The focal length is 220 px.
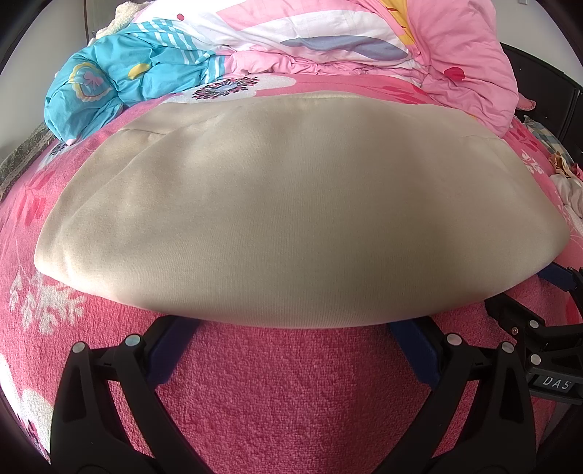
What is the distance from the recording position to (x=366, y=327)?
9.3cm

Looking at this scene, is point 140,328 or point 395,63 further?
point 395,63

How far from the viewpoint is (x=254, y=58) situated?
35.3 cm

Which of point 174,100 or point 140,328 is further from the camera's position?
point 174,100

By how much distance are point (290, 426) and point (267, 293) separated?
0.059m

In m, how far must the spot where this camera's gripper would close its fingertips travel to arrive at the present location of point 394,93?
0.398

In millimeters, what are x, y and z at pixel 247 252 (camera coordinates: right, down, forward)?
(-16, 6, 75)

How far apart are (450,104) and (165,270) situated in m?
0.543

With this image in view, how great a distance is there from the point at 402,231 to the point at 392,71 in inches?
19.98

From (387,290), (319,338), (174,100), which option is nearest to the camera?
(387,290)

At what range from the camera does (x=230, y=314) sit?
7.2 cm

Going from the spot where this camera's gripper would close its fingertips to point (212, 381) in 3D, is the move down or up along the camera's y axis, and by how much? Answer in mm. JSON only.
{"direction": "down", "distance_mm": 27}

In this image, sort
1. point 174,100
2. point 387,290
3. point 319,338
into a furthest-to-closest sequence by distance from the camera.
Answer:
point 174,100 > point 319,338 > point 387,290

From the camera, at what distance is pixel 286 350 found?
0.087m

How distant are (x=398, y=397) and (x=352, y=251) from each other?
70 mm

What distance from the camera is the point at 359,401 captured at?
0.073m

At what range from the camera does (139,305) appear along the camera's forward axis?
0.243 ft

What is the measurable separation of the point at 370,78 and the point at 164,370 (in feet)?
1.739

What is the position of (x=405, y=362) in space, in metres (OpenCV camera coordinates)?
(0.051, 0.058, 0.082)

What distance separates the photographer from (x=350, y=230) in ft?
0.258

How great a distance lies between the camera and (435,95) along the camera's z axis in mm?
363

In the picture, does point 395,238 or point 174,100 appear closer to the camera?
point 395,238

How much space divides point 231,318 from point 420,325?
0.073 m

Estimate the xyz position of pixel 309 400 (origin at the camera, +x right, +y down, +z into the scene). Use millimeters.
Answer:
(6, 67, 73)

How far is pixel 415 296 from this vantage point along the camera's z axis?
6.9 centimetres

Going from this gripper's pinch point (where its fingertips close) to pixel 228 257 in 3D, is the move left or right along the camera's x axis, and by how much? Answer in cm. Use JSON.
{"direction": "left", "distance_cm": 2.2}

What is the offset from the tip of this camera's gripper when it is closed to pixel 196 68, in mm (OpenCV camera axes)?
(-203, -382, 207)
